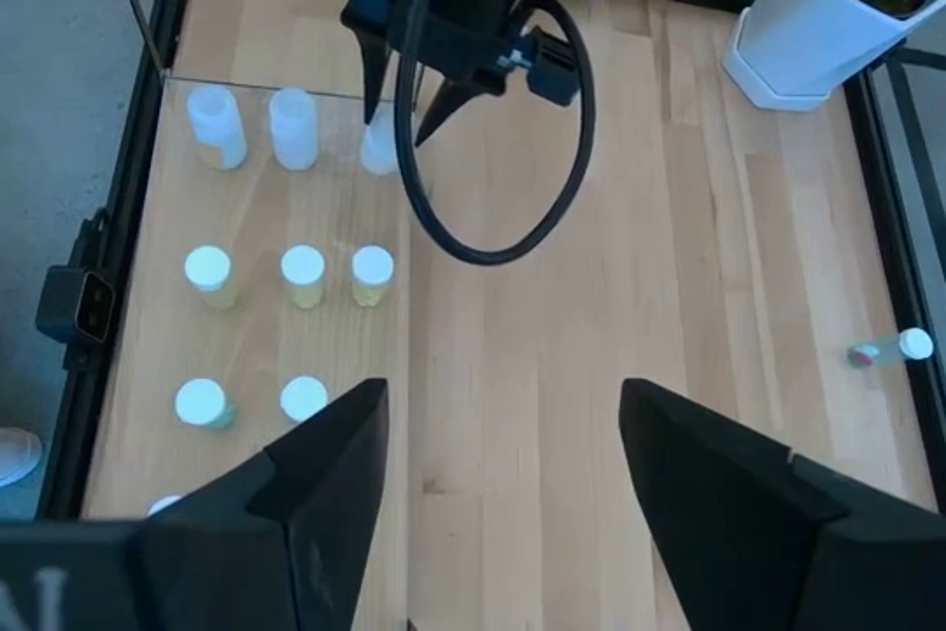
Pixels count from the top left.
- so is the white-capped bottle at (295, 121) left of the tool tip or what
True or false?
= True.
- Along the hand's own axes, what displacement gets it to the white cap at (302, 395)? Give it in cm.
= 9.3 to the left / 10.6 down / 20.0 forward
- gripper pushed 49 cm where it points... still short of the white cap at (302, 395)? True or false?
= False.
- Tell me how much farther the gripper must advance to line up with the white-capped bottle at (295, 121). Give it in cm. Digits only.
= 31.7
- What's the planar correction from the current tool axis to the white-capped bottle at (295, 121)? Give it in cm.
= 11.3 to the left / 4.3 up
